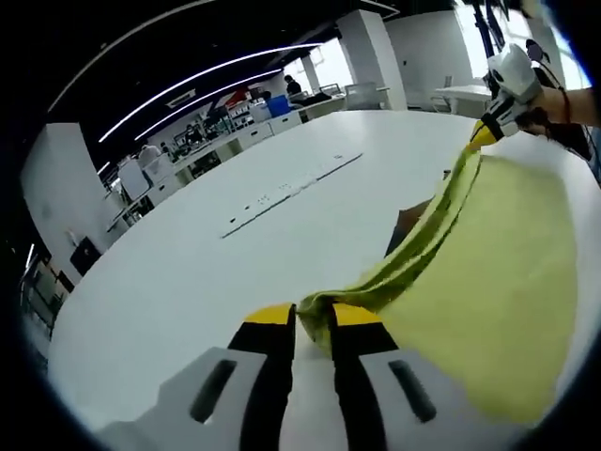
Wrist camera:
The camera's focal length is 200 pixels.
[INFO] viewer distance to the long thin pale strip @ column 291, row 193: 312 mm
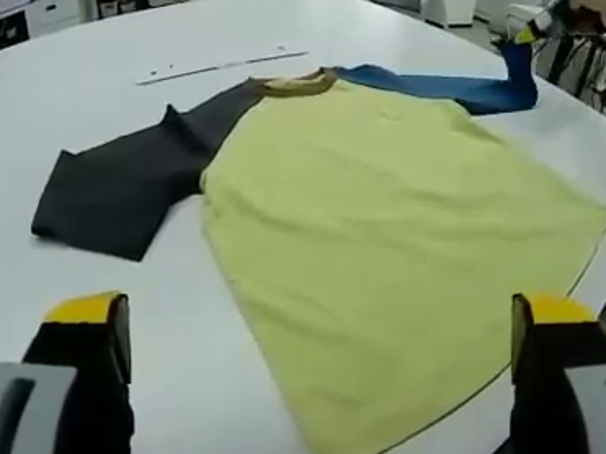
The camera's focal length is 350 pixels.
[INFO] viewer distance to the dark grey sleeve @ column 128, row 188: 285 mm
